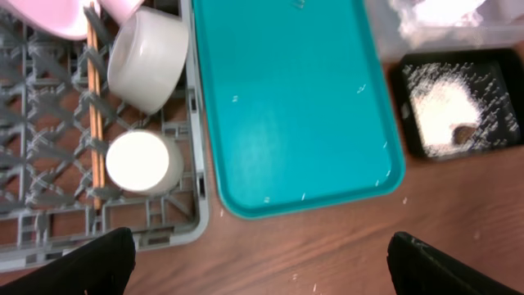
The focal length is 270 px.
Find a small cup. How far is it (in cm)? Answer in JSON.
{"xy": [146, 161], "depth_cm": 25.6}
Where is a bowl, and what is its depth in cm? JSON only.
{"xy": [147, 70], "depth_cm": 26.8}
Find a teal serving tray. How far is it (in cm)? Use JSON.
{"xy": [286, 106], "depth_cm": 42.6}
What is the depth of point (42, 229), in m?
0.315
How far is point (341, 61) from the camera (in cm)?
46.3
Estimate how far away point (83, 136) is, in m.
0.348
